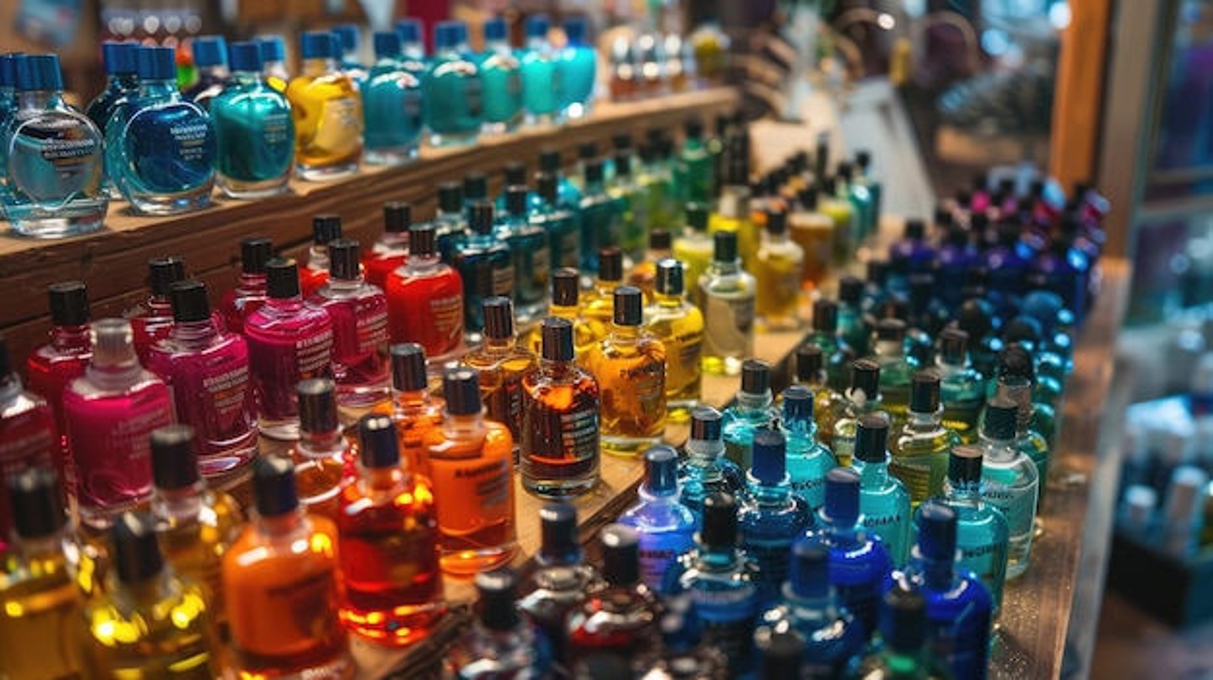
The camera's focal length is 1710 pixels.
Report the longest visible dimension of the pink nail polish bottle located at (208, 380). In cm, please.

7.3

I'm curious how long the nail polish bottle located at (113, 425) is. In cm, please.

7.3

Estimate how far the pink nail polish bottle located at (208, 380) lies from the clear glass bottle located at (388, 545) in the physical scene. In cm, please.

10.6

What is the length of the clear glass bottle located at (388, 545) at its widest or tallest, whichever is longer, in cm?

8.0

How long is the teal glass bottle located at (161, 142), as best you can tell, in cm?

7.0

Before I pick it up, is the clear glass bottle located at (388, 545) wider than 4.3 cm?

nope

